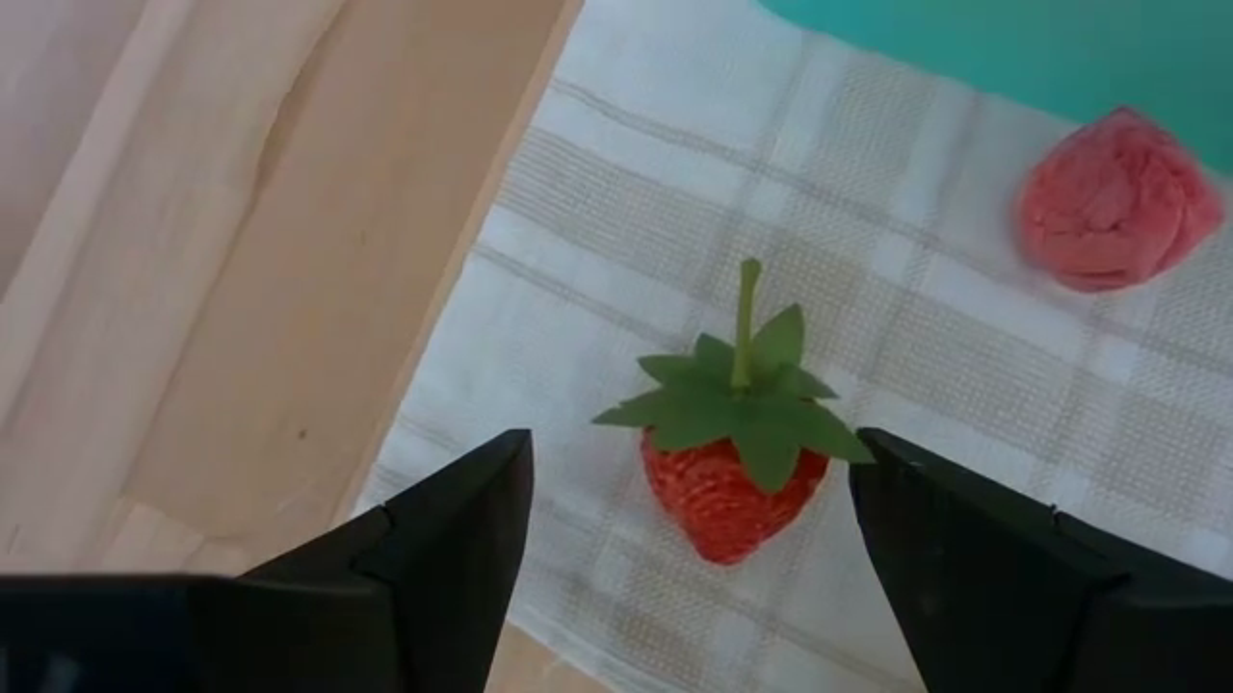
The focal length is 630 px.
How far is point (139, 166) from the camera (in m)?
0.14
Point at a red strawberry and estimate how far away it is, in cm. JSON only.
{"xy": [731, 482], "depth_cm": 9.3}
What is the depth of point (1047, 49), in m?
0.10
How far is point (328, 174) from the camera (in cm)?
13.3
